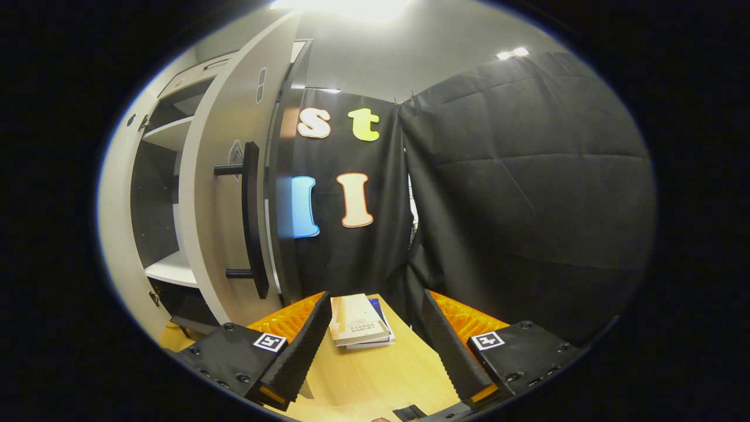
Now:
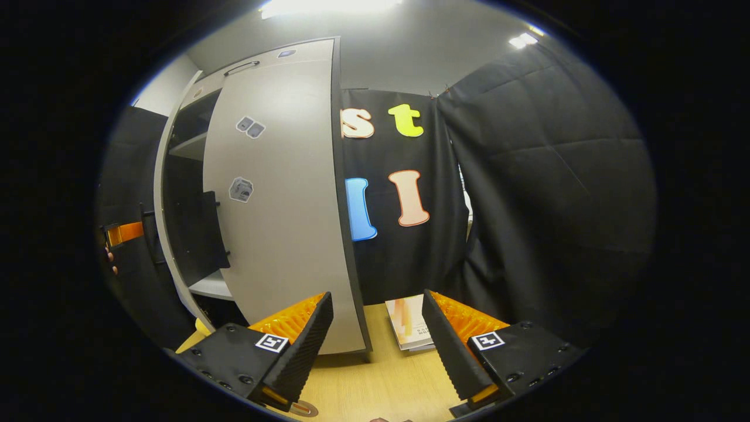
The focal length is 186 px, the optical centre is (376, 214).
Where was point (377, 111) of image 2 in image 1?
[337, 113]
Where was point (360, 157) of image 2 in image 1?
[312, 157]
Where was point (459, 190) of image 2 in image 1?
[406, 195]
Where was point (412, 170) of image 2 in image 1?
[360, 173]
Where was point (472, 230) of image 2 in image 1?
[416, 235]
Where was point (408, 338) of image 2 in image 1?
[341, 335]
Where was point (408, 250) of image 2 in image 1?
[349, 251]
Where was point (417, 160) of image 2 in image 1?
[368, 163]
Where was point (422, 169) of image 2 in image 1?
[371, 173]
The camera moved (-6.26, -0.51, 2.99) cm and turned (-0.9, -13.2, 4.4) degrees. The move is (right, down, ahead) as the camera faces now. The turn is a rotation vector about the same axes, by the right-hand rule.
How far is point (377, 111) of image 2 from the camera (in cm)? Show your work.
In image 1: (337, 113)
Lens distortion: too large to triangulate
Depth by eye ≈ 86.4 cm
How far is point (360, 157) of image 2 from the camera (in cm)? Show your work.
In image 1: (312, 157)
Lens distortion: too large to triangulate
Depth by eye ≈ 82.2 cm
